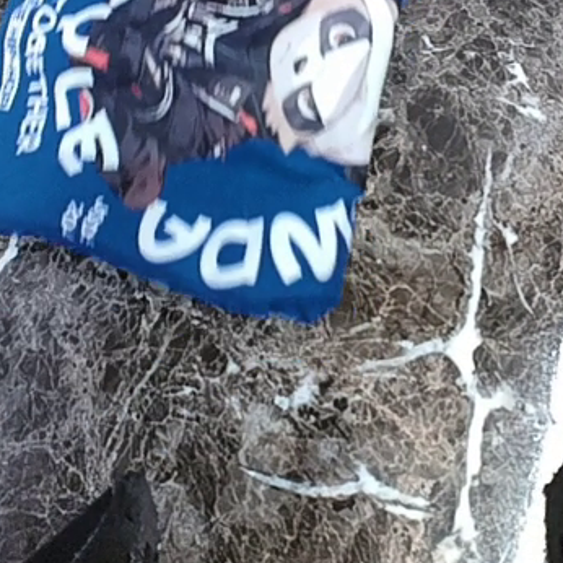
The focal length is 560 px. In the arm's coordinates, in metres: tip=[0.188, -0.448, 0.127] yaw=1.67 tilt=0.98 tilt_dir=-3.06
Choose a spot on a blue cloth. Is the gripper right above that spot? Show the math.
Blue cloth: at (166, 122)
Going straight down, the gripper lands at: (343, 511)
Gap right in the picture ≈ -0.078 m
Gap up in the picture ≈ 0.157 m
Picture right, in the arm's axes = (cos(yaw), sin(yaw)) = (cos(1.67), sin(1.67)) = (-0.099, 0.995)
Picture up, in the arm's axes = (-sin(yaw), cos(yaw)) = (-0.995, -0.099)
Move = gap right × picture right + gap up × picture up = -0.078 × (-0.099, 0.995) + 0.157 × (-0.995, -0.099) = (-0.148, -0.093) m
Goal = tip + move = (0.188, -0.448) + (-0.148, -0.093) = (0.040, -0.541) m
Length of the move = √((-0.148)² + (-0.093)²) = 0.175 m
Lined up (within 0.02 m)? 0.175 ≥ 0.02, so no
